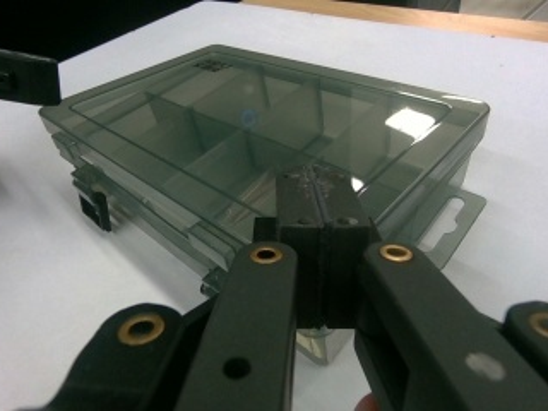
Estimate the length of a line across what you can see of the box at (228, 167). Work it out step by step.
Physical span ≈ 20.7 cm
Edge pixels: (76, 186), (482, 137)
Apparent span = sqrt((482 - 76)^2 + (186 - 137)^2) = 409 px
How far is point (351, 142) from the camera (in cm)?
18.5
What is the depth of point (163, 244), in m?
0.187
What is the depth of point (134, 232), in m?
0.211
